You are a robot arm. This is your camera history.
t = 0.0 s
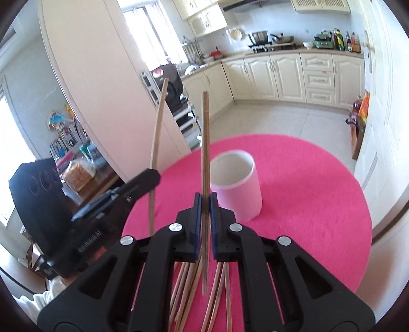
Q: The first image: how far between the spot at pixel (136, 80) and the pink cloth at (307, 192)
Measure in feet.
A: 1.9 feet
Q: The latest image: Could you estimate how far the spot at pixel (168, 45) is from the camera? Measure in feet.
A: 6.9 feet
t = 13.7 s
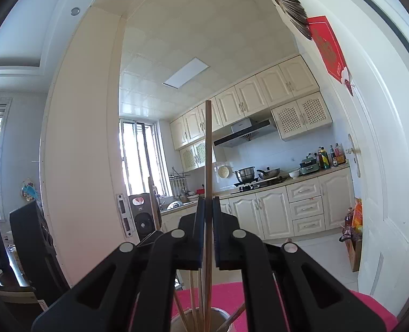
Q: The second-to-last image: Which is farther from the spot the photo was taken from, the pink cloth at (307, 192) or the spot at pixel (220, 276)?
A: the pink cloth at (307, 192)
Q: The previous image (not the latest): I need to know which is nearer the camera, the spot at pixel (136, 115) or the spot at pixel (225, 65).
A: the spot at pixel (136, 115)
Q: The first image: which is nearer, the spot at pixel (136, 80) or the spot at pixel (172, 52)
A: the spot at pixel (136, 80)
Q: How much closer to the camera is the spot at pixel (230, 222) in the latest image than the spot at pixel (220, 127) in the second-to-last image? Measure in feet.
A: 6.4 feet
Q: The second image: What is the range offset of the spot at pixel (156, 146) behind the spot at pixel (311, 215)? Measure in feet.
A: 4.3 feet
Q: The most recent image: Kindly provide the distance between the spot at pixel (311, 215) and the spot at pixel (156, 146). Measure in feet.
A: 8.6 feet
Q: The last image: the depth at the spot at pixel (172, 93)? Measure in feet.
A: 7.1 feet
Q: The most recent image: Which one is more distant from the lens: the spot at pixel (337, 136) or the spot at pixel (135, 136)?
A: the spot at pixel (135, 136)
